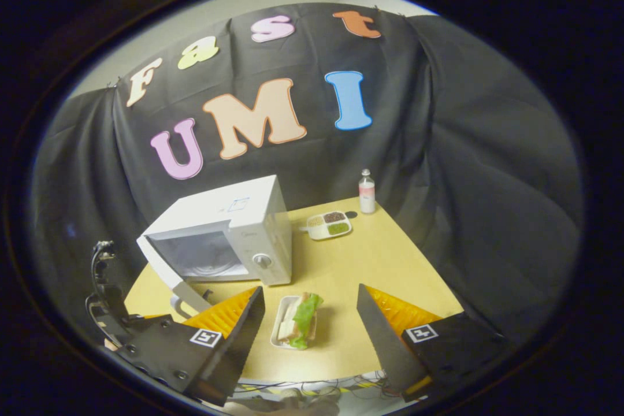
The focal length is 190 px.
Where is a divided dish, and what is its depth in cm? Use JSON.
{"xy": [329, 224], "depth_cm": 67.3}
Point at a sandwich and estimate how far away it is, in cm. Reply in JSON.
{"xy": [300, 319], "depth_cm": 25.1}
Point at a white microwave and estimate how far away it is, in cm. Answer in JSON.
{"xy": [249, 216], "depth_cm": 37.5}
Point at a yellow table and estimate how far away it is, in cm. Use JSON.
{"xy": [377, 260], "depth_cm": 48.6}
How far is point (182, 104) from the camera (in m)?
0.53
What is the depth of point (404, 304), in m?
0.10
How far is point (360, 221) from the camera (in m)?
0.68
